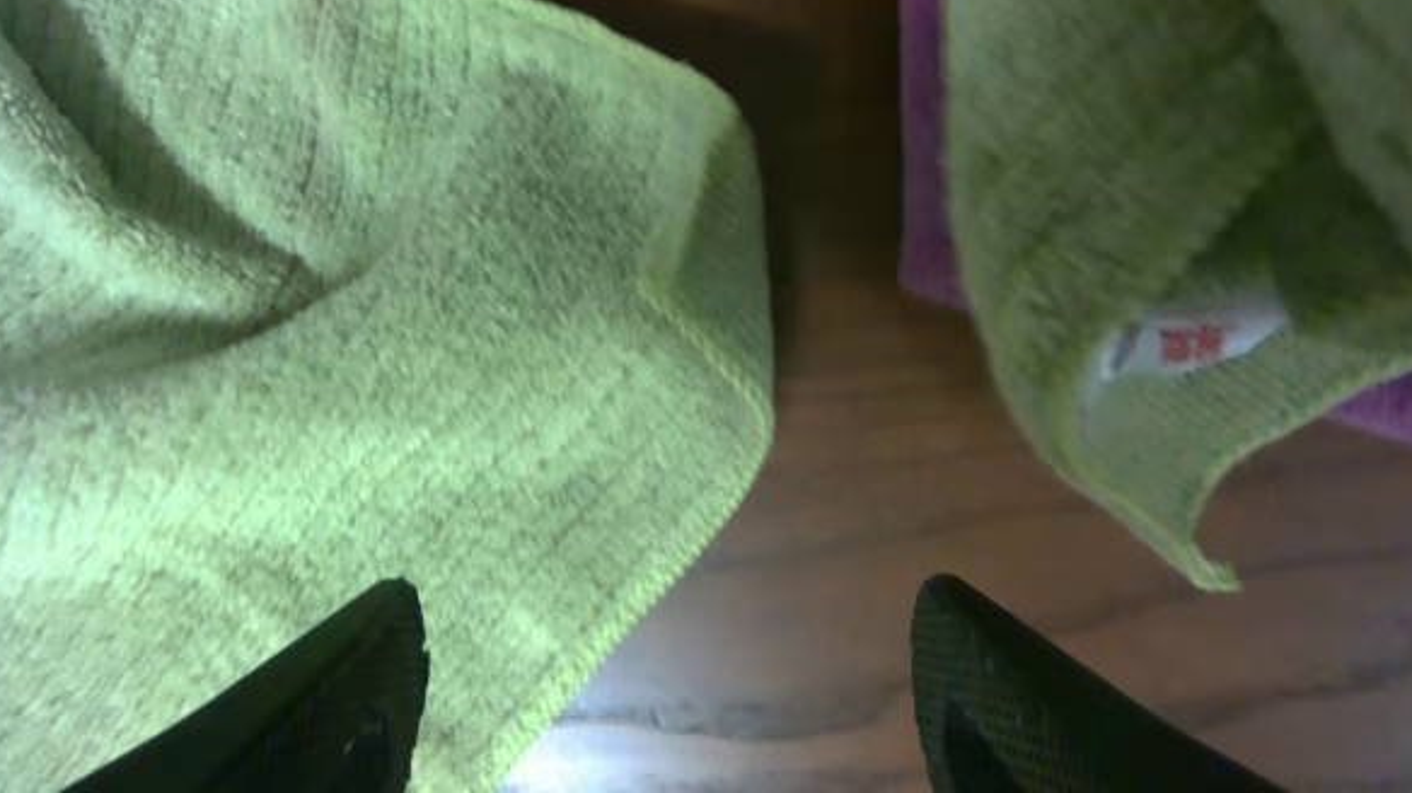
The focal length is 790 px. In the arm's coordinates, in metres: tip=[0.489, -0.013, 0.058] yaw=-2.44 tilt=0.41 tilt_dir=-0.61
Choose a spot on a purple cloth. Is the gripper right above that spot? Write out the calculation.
Purple cloth: pixel (1393, 409)
Where the gripper would land: (692, 522)
Offset right in the picture ≈ 0.112 m
Offset up in the picture ≈ 0.026 m
Picture right, in the arm's axes = (cos(yaw), sin(yaw)) = (cos(-2.44), sin(-2.44)) = (-0.764, -0.645)
Picture up, in the arm's axes = (-sin(yaw), cos(yaw)) = (0.645, -0.764)
Move = offset right · picture right + offset up · picture up = 0.112 · (-0.764, -0.645) + 0.026 · (0.645, -0.764) = (-0.069, -0.092) m
Target = tip + move = (0.489, -0.013) + (-0.069, -0.092) = (0.420, -0.105) m
Length of the move = √((-0.069)² + (-0.092)²) = 0.115 m
Lined up (within 0.02 m)? 0.115 ≥ 0.02, so no
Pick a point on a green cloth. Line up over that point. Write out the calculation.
Green cloth: pixel (330, 281)
Where the gripper would land: (692, 522)
Offset right in the picture ≈ -0.077 m
Offset up in the picture ≈ 0.047 m
Picture right, in the arm's axes = (cos(yaw), sin(yaw)) = (cos(-2.44), sin(-2.44)) = (-0.764, -0.645)
Picture up, in the arm's axes = (-sin(yaw), cos(yaw)) = (0.645, -0.764)
Move = offset right · picture right + offset up · picture up = -0.077 · (-0.764, -0.645) + 0.047 · (0.645, -0.764) = (0.089, 0.014) m
Target = tip + move = (0.489, -0.013) + (0.089, 0.014) = (0.578, 0.001) m
Length of the move = √(0.089² + 0.014²) = 0.090 m
Lined up before moving (within 0.02 m)? 0.090 ≥ 0.02, so no
